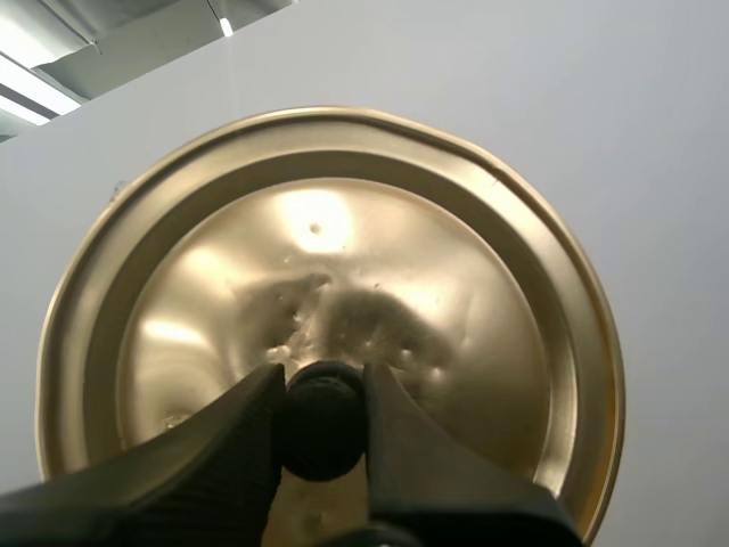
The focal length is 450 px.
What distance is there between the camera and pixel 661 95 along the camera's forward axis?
30.6 cm

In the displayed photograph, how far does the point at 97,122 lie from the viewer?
30.7 cm

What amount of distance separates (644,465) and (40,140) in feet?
1.562

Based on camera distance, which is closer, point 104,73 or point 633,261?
point 633,261

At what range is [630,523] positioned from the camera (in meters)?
0.298

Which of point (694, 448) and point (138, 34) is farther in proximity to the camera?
point (138, 34)

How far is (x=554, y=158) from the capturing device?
0.305 metres

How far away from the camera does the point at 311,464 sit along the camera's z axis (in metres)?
0.111

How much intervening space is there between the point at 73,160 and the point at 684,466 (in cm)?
47.1

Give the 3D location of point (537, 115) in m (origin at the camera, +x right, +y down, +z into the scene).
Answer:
(0.114, -0.109, 0.306)

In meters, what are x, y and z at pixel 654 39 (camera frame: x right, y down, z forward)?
(0.198, -0.164, 0.307)

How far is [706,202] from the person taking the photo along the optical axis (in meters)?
0.304

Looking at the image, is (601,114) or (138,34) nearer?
(601,114)

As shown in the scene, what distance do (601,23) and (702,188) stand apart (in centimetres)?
13.5

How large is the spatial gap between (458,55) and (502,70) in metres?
0.033

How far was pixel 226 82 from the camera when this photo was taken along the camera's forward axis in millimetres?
307

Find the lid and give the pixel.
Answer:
(329, 262)

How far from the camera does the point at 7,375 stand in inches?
11.99
